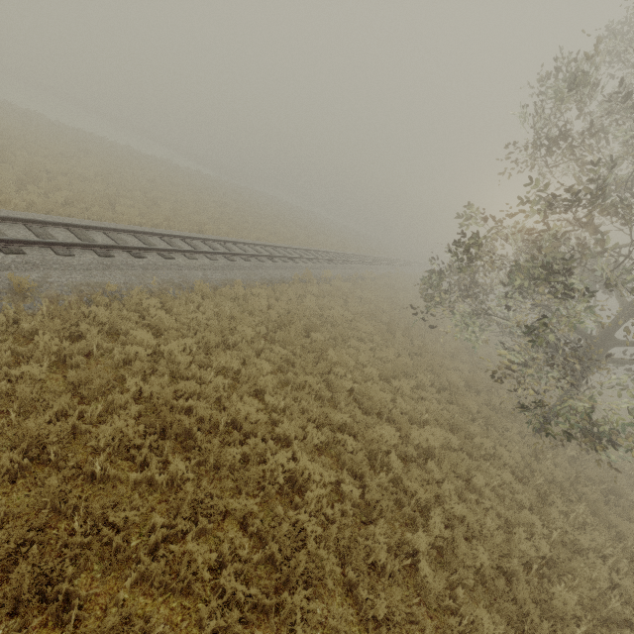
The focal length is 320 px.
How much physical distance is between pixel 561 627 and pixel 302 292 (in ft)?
43.0

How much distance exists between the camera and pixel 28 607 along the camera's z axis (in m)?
3.46

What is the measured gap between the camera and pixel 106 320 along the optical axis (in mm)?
7508

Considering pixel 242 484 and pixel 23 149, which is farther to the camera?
pixel 23 149

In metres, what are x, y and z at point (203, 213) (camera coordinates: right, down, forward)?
(-7.72, -7.05, 21.58)

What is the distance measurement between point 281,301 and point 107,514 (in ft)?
31.4

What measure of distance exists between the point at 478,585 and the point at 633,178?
1126 centimetres

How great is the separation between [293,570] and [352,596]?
1166 millimetres

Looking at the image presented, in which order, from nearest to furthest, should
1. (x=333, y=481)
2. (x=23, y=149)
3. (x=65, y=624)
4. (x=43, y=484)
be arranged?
(x=65, y=624)
(x=43, y=484)
(x=333, y=481)
(x=23, y=149)

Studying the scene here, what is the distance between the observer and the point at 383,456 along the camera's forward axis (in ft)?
25.1

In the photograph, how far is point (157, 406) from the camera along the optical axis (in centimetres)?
589

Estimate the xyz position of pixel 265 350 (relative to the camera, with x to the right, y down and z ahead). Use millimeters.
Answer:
(-1550, 1008, 9633)

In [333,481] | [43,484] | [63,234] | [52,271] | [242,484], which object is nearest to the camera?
[43,484]

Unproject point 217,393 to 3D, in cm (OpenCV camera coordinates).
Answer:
(-222, 171, 705)

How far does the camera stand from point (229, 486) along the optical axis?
5492mm

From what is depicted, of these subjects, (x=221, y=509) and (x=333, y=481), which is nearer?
(x=221, y=509)

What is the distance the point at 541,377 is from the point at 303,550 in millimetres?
8505

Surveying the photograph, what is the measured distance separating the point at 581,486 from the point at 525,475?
176cm

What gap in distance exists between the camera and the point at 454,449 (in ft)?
31.0

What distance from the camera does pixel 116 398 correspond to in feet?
18.8

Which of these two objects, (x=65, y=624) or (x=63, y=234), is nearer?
(x=65, y=624)

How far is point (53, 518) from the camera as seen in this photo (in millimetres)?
4227

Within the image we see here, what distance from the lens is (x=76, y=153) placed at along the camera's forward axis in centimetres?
2097
